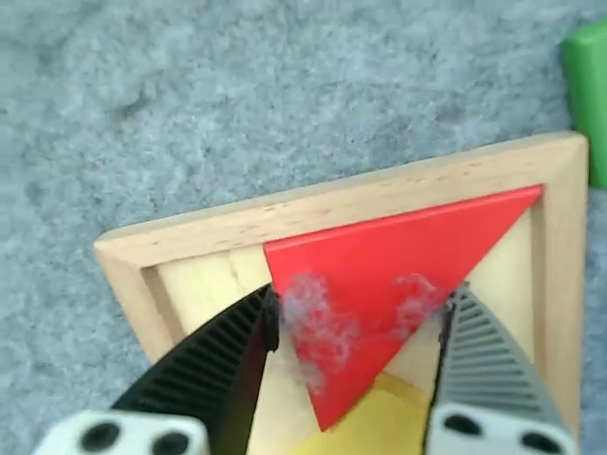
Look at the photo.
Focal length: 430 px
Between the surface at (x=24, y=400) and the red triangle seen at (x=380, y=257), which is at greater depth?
The surface at (x=24, y=400).

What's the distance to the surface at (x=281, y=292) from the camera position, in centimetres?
11 cm.

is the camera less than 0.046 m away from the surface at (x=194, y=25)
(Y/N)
N.

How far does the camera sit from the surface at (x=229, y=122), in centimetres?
10 cm.

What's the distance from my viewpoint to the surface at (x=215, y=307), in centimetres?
13 cm.

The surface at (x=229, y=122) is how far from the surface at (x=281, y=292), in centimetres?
5 cm.

